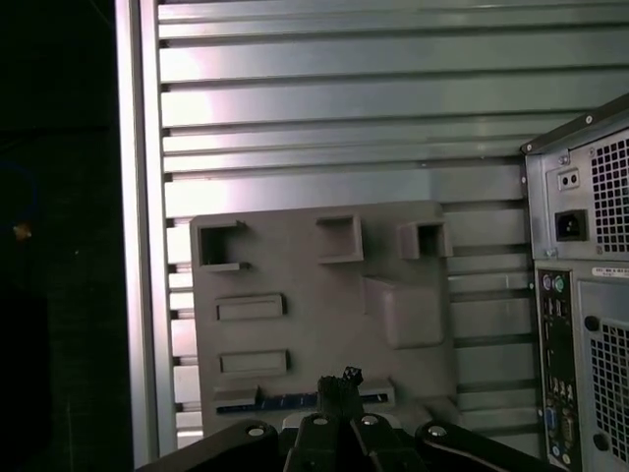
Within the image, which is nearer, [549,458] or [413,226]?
[413,226]

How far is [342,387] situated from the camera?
0.147 meters

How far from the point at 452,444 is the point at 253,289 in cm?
24.8

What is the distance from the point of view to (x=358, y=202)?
340mm

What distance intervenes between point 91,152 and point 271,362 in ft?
3.568

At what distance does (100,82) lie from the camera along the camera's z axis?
115.6cm

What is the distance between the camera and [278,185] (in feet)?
1.112

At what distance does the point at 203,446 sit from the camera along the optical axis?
3.70 inches

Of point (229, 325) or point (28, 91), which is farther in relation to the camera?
point (28, 91)

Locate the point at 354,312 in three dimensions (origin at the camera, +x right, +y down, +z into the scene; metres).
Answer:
(0.035, 0.060, 0.331)

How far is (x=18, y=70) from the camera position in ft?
3.797

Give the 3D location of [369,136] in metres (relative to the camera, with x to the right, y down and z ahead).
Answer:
(0.049, -0.092, 0.343)

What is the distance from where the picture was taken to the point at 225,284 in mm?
330

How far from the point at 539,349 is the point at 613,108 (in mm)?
204

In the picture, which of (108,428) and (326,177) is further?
(108,428)

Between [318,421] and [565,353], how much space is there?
10.76 inches

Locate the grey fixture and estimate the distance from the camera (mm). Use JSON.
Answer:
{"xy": [324, 296], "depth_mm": 330}

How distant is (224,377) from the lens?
31.6 centimetres
